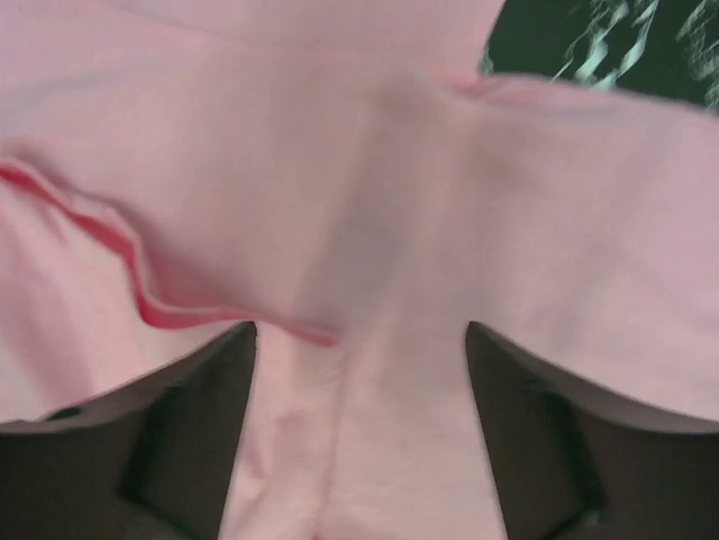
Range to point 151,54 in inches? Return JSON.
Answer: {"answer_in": 6.8}
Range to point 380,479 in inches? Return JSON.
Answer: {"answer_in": 7.8}
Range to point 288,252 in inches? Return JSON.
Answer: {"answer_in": 7.2}
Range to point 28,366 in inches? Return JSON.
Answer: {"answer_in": 7.5}
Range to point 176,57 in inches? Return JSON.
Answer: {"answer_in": 6.8}
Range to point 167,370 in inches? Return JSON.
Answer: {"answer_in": 3.9}
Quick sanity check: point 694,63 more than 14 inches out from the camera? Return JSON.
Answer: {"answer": false}
